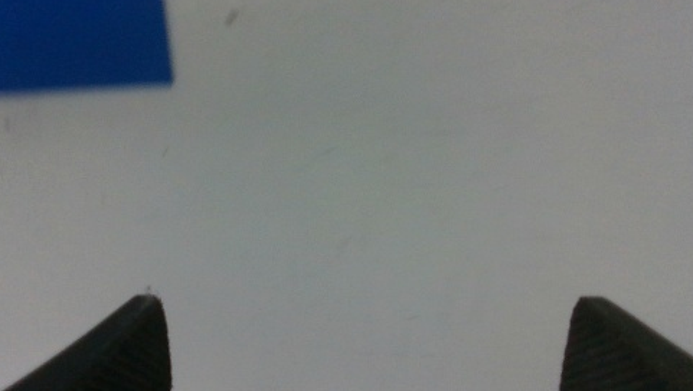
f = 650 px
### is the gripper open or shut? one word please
open

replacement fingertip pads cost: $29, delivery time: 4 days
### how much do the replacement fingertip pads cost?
$29

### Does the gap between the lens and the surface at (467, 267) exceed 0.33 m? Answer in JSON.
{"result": false}

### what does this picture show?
a blurry wrist-camera view of a mostly bare, greyish-white surface with a blue patch in one corner and two dark gripper fingertips at the bottom.

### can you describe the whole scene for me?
a plain, pale grey surface with a few faint scuffs and dark marks fills most of the view. there's a solid blue patch with straight edges in the top left corner, and two dark gripper fingers poke in at the bottom corners. the picture is a bit blurry and nothing is being held.

